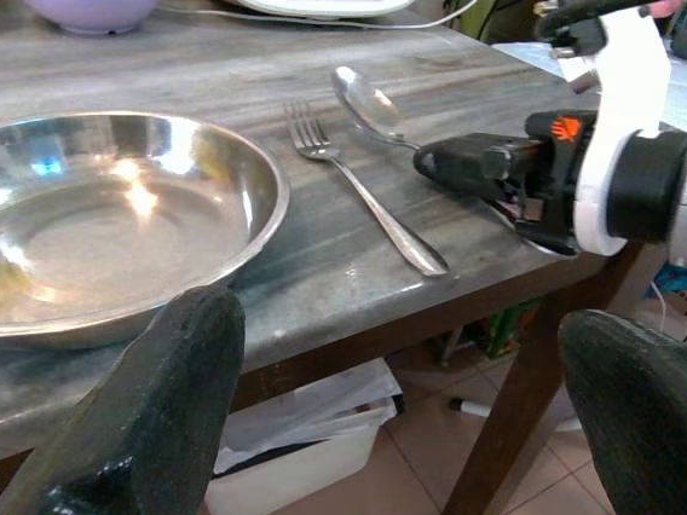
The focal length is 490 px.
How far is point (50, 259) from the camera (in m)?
0.21
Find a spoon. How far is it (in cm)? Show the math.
Position in the image: (376, 115)
Endpoints: (332, 72), (409, 148)
Apparent size = √((409 - 332)² + (148 - 72)²) = 108 px
Actual size ≈ 6.9 cm
Depth = focal length · actual size / apparent size = 490 · 6.9 / 108 = 31.3 cm
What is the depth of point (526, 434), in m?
0.60
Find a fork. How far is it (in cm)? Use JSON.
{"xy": [309, 138], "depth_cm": 32.6}
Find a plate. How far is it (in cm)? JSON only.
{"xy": [113, 212], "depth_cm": 23.8}
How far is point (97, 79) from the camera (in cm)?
37.5
